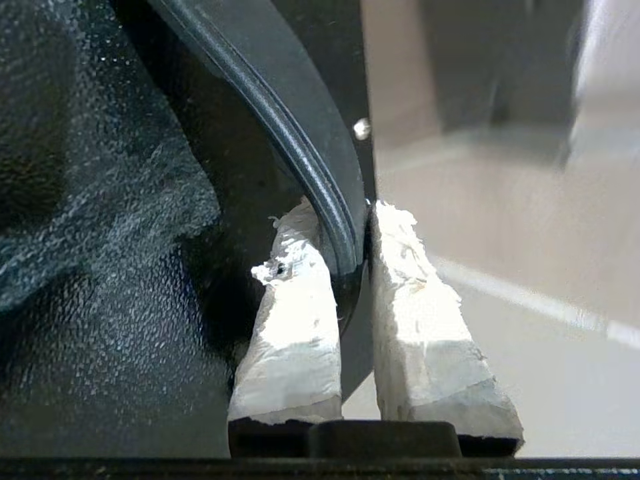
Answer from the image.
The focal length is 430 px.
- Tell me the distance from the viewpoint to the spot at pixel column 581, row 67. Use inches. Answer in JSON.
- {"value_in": 9.2}
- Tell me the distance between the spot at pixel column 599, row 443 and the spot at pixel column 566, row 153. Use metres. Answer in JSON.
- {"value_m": 0.285}
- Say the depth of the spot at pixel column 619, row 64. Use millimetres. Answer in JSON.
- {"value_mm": 222}
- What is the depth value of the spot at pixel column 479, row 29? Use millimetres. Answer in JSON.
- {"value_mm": 240}
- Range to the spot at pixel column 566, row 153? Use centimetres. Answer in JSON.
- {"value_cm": 28.0}
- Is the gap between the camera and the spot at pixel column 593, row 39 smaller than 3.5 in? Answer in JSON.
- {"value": false}
